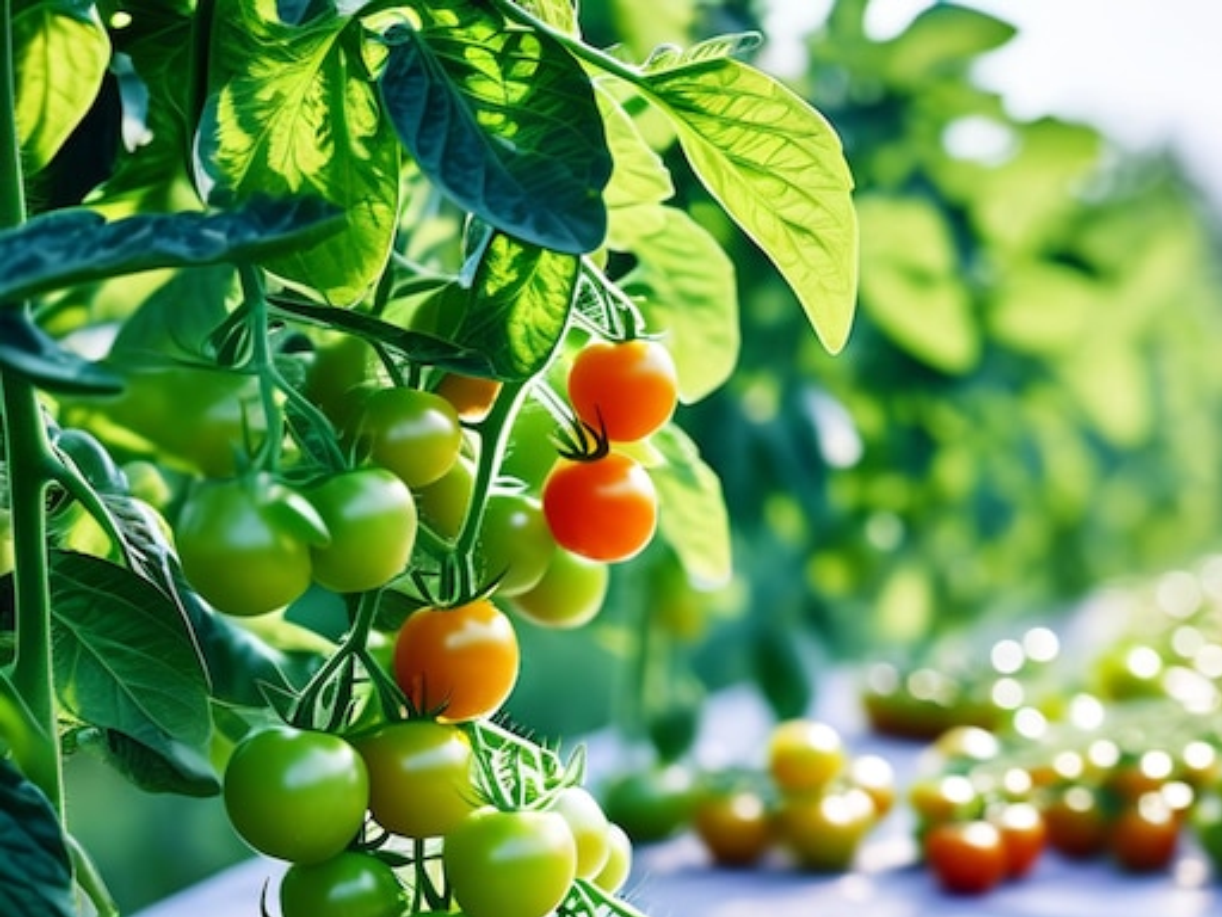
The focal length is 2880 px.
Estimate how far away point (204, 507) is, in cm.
52.3
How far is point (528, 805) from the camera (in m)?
0.580
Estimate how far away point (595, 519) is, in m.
0.597
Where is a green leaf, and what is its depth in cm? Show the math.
Position in the image: (769, 175)
Endpoints: (688, 53), (855, 306)
Apparent span = √((855 − 688)² + (306 − 53)²) = 303 px
Real span ≈ 6.3 cm
Distance = focal length × real span ÷ apparent span = 2880 × 6.3 ÷ 303 = 59.9 cm
